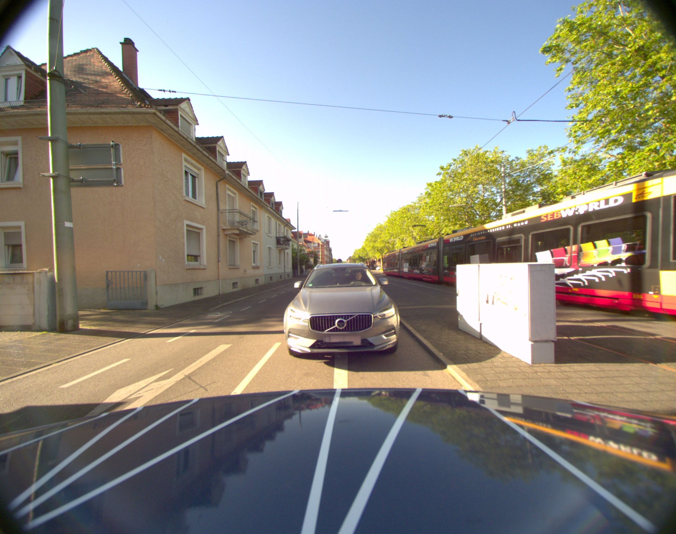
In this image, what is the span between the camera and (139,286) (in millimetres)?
9122

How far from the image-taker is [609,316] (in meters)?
6.41

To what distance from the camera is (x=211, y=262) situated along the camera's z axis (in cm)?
1332

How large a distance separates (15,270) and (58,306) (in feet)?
23.8

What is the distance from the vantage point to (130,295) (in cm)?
920

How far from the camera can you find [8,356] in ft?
15.5

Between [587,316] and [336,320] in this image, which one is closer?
[336,320]

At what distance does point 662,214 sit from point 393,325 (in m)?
6.35

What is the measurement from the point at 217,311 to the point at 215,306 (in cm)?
101

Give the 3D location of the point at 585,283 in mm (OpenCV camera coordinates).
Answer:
(6822, 383, 6585)

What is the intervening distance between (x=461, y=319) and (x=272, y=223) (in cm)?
2311

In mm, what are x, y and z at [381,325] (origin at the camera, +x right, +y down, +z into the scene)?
(629, 839, 3554)

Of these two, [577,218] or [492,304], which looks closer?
[492,304]

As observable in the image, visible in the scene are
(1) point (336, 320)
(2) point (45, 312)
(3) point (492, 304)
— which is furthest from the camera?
(2) point (45, 312)

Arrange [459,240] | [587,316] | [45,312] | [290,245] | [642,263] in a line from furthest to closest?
[290,245] → [459,240] → [587,316] → [45,312] → [642,263]

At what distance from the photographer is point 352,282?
571cm

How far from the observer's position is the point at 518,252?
12187mm

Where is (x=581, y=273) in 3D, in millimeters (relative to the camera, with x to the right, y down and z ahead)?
(6790, 115, 6654)

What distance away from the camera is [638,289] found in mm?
5410

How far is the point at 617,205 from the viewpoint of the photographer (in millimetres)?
5848

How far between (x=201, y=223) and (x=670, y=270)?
16.1 meters

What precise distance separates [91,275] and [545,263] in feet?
54.4
